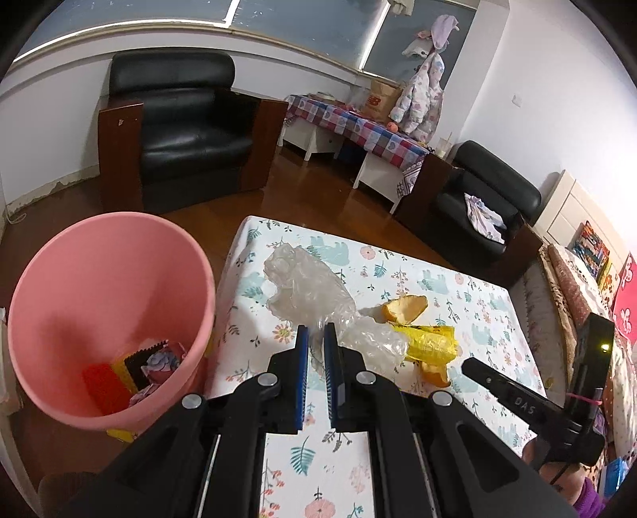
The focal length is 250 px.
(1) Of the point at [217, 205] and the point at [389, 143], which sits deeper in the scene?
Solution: It would be the point at [389, 143].
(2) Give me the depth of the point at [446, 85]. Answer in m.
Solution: About 1.48 meters.
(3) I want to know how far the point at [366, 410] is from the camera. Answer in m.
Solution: Around 0.07 meters.
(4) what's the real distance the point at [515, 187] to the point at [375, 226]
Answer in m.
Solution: Roughly 1.21 meters in a straight line.
